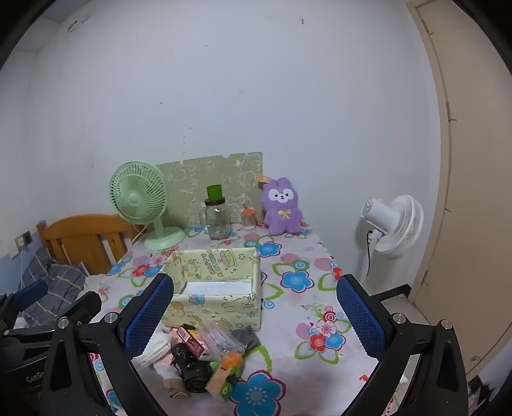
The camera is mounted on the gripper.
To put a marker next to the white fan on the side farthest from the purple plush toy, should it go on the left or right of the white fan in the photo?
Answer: Right
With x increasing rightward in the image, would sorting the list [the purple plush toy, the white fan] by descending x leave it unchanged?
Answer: No
